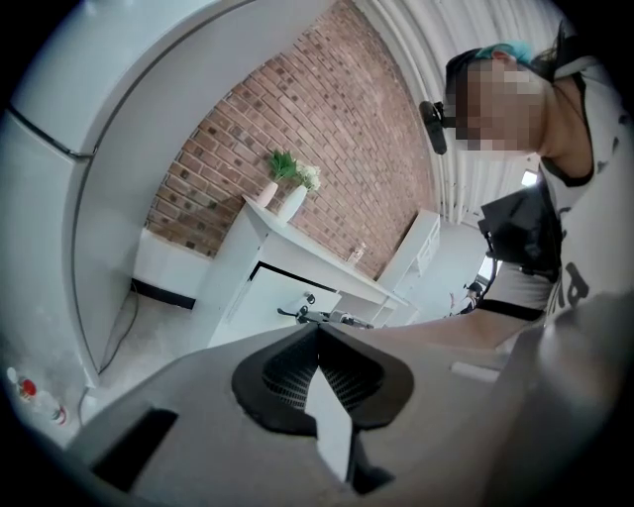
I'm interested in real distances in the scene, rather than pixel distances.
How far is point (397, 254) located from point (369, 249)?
53.7cm

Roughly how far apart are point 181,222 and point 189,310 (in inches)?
20.88

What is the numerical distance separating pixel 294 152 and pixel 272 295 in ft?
2.546

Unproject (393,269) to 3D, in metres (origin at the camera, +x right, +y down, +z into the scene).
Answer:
(0.970, 0.247, 1.804)

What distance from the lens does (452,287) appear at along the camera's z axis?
6.944 ft

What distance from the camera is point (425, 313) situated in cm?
219.2

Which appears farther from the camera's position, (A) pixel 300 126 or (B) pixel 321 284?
(A) pixel 300 126

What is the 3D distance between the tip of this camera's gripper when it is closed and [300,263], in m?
0.263

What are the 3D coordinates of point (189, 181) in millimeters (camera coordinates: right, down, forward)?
(-604, -325, 538)

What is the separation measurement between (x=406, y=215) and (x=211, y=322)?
215.7 cm

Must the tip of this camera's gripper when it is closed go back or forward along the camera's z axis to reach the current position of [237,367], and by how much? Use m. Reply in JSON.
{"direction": "back", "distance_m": 0.057}

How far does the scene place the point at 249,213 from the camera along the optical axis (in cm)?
51.1

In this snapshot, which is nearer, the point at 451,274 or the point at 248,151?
the point at 248,151

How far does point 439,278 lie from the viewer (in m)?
2.292

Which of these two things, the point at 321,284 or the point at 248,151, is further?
the point at 248,151

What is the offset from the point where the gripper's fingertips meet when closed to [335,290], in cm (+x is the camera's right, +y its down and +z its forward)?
(5.2, 8.9, 41.0)

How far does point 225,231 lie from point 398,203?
1699 mm

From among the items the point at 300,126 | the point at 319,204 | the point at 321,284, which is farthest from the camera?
the point at 319,204

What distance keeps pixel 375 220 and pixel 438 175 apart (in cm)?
156.4

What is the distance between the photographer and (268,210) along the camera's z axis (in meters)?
0.827

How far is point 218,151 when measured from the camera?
21.76 inches

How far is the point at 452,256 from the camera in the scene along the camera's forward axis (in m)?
2.298

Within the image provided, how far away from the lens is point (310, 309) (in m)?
0.478

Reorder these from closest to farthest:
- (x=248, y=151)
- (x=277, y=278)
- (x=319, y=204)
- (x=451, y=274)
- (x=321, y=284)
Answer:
(x=277, y=278), (x=321, y=284), (x=248, y=151), (x=319, y=204), (x=451, y=274)

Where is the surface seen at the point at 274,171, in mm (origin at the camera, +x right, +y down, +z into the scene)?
(-238, -434, 750)

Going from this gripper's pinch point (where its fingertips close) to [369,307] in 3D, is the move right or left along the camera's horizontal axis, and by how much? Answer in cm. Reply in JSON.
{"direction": "right", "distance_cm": 32.7}

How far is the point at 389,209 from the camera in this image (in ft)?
4.908
